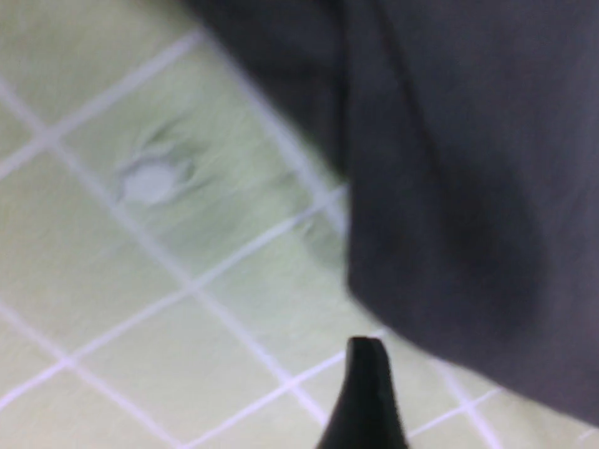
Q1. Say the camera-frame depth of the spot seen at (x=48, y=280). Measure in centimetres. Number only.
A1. 13.3

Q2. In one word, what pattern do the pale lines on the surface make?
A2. Grid

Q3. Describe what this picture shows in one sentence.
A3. A blurry view of dark grey fabric lying on a pale green surface with a grid of whitish lines, with a small whitish blob to the left and a black gripper tip at the bottom.

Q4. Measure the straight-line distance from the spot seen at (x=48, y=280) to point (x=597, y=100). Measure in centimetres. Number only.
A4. 13.8

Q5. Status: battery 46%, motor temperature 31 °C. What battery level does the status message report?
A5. 46%

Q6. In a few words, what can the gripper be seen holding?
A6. Nothing that can be seen

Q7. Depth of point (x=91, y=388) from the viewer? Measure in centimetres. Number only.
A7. 15.2

